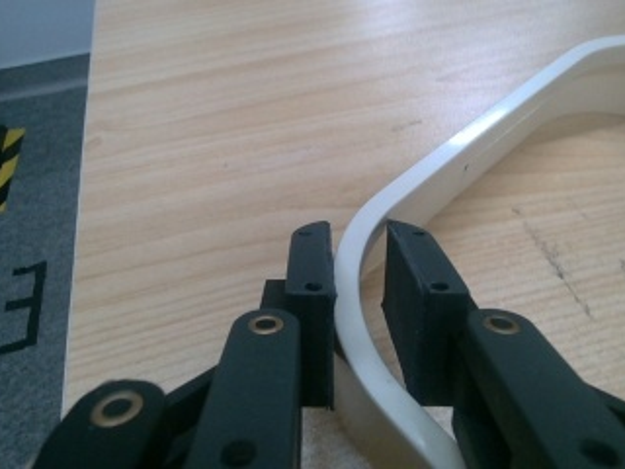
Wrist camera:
<question>Pixel (229, 196): less than 300 millimeters from camera? Return JSON.</question>
<answer>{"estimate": true}</answer>
<question>how far away is pixel (540, 65) from the camera in this shot
Measure in millimetres. A rough figure will do. Return JSON.</question>
<answer>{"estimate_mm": 200}</answer>
<question>Based on this photo, what's the distance between pixel (540, 65) and pixel (471, 71) (millimetres)? A rough figure will do. Return JSON.</question>
<answer>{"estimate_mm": 33}</answer>
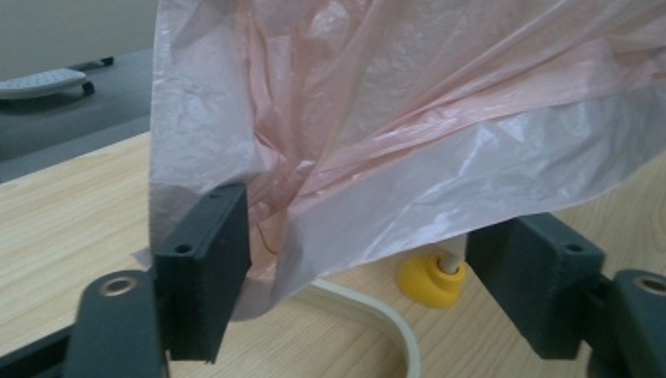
<question>Pixel (270, 238): less than 60 millimeters from camera? Return JSON.</question>
<answer>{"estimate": false}</answer>
<question>how far away is pixel (55, 295) from the camera in this shot
Measure in millimetres. A rough figure will do. Return JSON.</question>
<answer>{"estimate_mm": 260}</answer>
<question>Based on this photo, what's the distance between pixel (123, 214) and pixel (509, 336) (millimetres)? A rough figure will do. Return JSON.</question>
<answer>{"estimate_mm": 326}</answer>
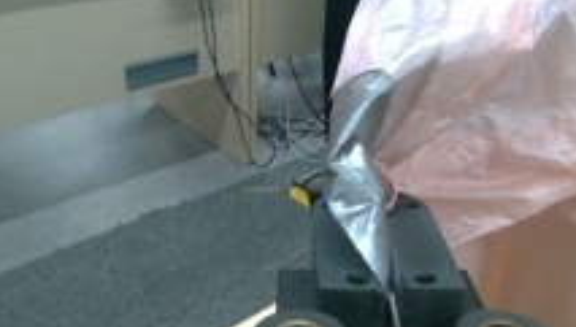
<question>Pixel (155, 22): less than 600 millimeters from camera? Return JSON.</question>
<answer>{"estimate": false}</answer>
<question>how far away is pixel (152, 52) from the camera in this shot
Measure in millimetres. A rough figure will do. Return JSON.</question>
<answer>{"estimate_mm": 1530}</answer>
<question>Based on this photo, what's the distance between pixel (155, 22) and pixel (233, 287) (millimetres)? A rough figure will do. Return JSON.</question>
<answer>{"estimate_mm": 684}</answer>
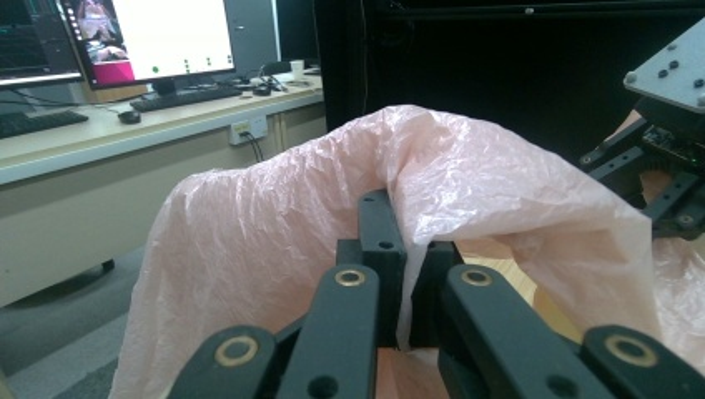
<question>Pixel (45, 296): less than 1000 millimeters from camera? Return JSON.</question>
<answer>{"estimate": false}</answer>
<question>how far away is pixel (602, 125) from the camera in this shot
Measure in millimetres. A rough figure will do. Return JSON.</question>
<answer>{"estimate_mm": 1097}</answer>
<question>Based on this photo, what's the distance between pixel (602, 125) and pixel (54, 290) (millimetres)? A rough figure will do. Return JSON.</question>
<answer>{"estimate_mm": 2223}</answer>
